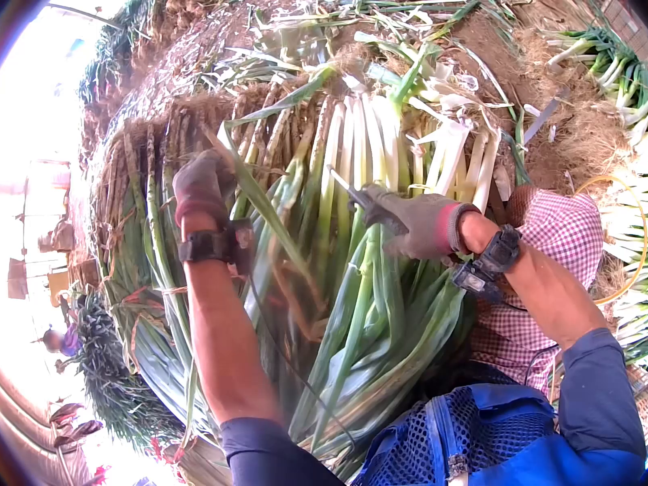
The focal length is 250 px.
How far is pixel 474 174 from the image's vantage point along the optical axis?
39.7 centimetres

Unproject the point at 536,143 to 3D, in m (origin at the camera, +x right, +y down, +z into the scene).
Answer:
(0.706, -0.341, 0.552)

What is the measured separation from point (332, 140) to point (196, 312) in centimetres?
42.6

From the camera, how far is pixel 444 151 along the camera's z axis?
15.73 inches

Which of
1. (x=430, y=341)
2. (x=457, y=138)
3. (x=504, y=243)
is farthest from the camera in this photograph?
(x=457, y=138)

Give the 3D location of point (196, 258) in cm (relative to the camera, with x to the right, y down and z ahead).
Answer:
(-14.2, 1.6, 25.0)

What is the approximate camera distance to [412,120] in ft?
1.468

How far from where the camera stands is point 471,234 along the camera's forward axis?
0.231m

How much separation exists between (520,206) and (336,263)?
1.388ft

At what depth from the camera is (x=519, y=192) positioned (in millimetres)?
426

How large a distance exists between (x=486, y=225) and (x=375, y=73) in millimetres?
443

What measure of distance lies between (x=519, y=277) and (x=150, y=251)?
642 mm

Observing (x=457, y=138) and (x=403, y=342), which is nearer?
(x=403, y=342)

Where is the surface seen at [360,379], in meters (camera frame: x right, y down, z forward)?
(0.051, 0.202, 0.325)

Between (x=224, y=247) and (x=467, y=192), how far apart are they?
420 mm

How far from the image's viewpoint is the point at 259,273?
39.6 centimetres

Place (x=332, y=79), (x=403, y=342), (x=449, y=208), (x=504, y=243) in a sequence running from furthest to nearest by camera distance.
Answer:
(x=332, y=79) → (x=403, y=342) → (x=449, y=208) → (x=504, y=243)

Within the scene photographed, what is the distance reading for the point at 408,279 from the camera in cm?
37.5

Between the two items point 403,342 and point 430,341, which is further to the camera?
point 403,342

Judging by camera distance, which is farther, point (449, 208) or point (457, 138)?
point (457, 138)

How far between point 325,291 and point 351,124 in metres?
0.358

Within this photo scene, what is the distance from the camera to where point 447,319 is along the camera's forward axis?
0.300 m

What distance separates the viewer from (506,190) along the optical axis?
1.944ft
